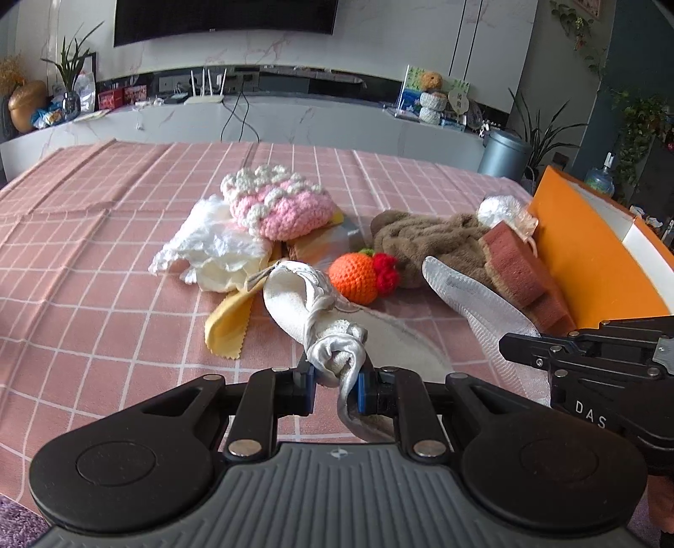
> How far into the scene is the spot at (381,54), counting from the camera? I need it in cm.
136 centimeters
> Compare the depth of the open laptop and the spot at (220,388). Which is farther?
no open laptop in view
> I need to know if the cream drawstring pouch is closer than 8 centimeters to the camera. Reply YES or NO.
NO
